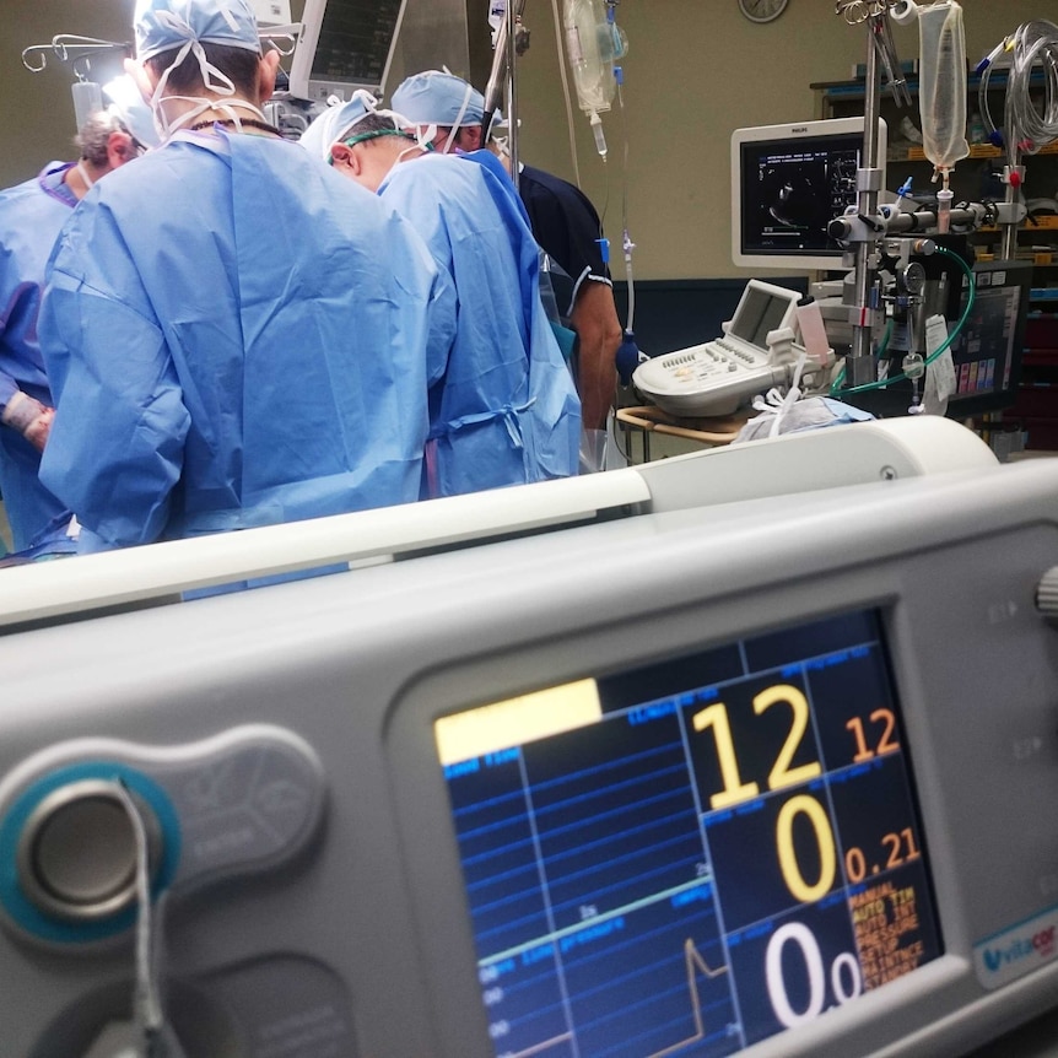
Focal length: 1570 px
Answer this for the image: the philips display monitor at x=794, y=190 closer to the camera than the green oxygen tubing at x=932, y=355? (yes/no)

No.

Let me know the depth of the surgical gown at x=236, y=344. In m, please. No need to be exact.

I'd estimate 2.88 m.

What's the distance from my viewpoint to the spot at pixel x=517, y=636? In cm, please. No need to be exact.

I'd estimate 184 cm.

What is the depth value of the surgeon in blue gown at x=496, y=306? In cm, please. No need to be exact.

It's roughly 342 cm from the lens.

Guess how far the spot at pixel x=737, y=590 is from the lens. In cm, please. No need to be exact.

Somewhere near 189 cm.

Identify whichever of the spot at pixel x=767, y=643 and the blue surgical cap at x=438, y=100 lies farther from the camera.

The blue surgical cap at x=438, y=100 is further away.

